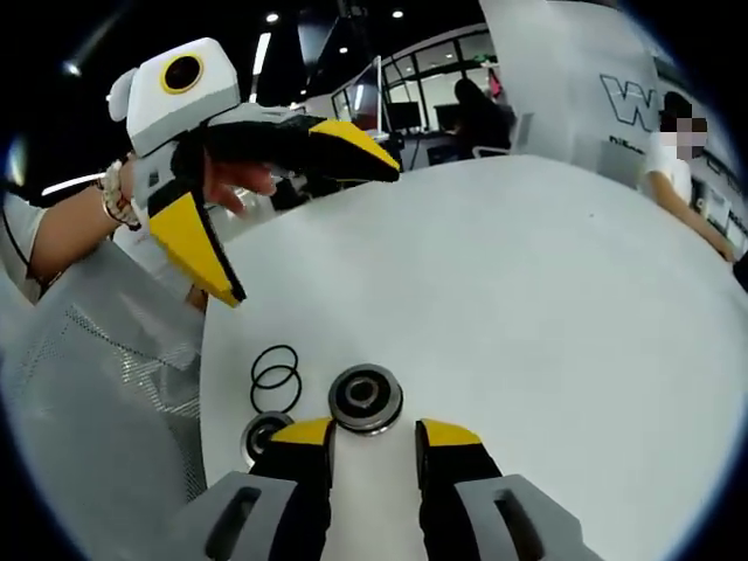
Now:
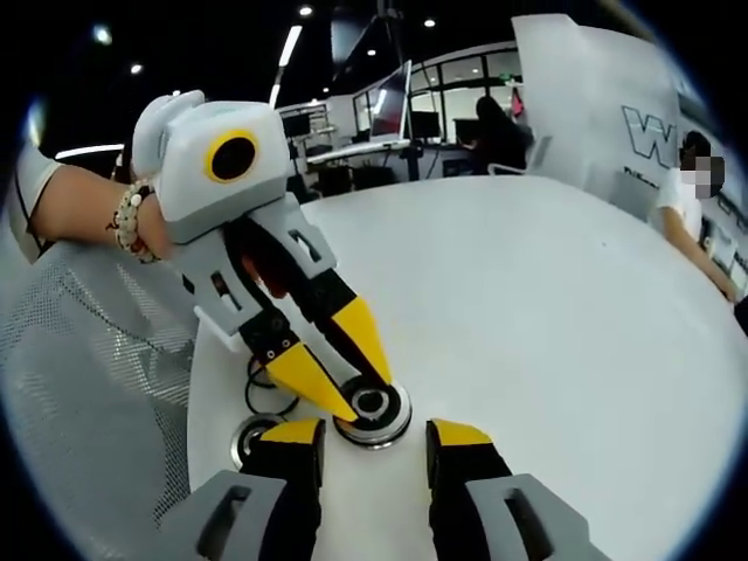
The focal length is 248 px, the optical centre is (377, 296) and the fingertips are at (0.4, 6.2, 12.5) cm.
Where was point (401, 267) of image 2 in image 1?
[388, 260]
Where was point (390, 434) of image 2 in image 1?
[384, 419]
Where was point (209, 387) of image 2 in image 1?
[217, 393]
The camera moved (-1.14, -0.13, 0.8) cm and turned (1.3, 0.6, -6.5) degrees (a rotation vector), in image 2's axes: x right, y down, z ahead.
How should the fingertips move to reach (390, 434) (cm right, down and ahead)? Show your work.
Match in image 1: (384, 419)
Lens distortion: too large to triangulate
Depth: about 10.6 cm
Right of the camera: about 0.7 cm
Down from the camera: about 6.6 cm
From the fingertips = (right, down, depth) - fingertips = (0.7, 6.6, 10.6) - (0.4, 6.2, 12.5) = (0.3, 0.4, -1.9) cm
Between the fingers? yes
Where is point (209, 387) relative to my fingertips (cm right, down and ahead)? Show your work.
Match in image 1: (217, 393)
Lens distortion: too large to triangulate
Depth: about 15.0 cm
Right of the camera: about -12.9 cm
Down from the camera: about 7.0 cm
From the fingertips = (right, down, depth) - fingertips = (-12.9, 7.0, 15.0) - (0.4, 6.2, 12.5) = (-13.3, 0.8, 2.5) cm
Between the fingers? no
